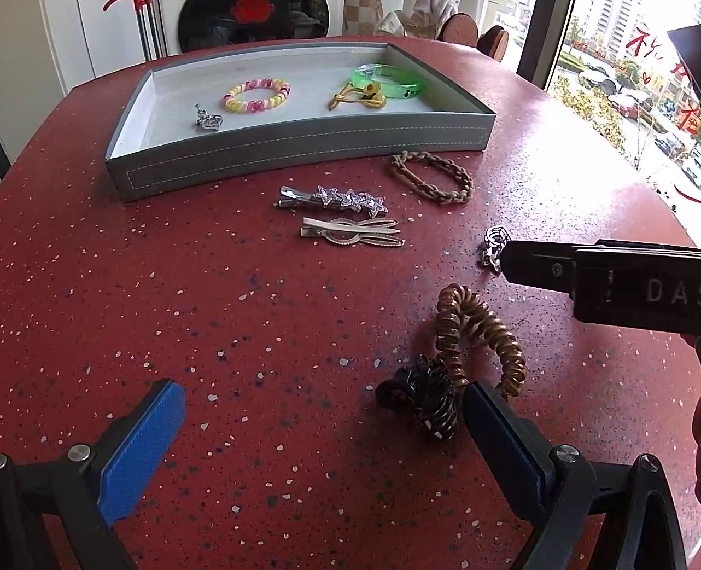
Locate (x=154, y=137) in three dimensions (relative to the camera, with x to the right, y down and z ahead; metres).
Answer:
(-0.166, -0.128, 0.234)

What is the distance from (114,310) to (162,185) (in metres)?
0.092

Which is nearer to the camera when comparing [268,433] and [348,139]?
[268,433]

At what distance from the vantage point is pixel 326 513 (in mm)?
104

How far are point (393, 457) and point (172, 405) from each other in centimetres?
8.4

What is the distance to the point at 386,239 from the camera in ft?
0.604

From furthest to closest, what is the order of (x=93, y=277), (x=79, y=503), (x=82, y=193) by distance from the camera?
(x=82, y=193)
(x=93, y=277)
(x=79, y=503)

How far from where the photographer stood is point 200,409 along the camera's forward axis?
12.1cm

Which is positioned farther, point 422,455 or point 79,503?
point 422,455

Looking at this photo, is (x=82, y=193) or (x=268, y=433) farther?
(x=82, y=193)

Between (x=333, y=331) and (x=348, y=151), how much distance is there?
13.3 centimetres

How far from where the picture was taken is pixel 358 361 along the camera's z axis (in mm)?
142

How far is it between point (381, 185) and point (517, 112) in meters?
0.264

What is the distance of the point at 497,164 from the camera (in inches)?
9.82

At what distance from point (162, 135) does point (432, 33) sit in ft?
3.037

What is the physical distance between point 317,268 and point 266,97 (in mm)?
212

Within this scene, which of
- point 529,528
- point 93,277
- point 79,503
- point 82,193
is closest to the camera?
point 79,503

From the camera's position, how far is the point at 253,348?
140 mm

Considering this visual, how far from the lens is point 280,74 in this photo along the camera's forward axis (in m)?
0.319

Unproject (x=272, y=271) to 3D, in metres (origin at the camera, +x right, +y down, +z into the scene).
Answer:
(-0.039, -0.007, 0.165)

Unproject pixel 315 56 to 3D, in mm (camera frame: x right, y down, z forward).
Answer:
(-36, -267, 328)

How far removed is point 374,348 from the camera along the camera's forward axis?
0.479 feet

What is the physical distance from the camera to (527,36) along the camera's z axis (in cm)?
72.6
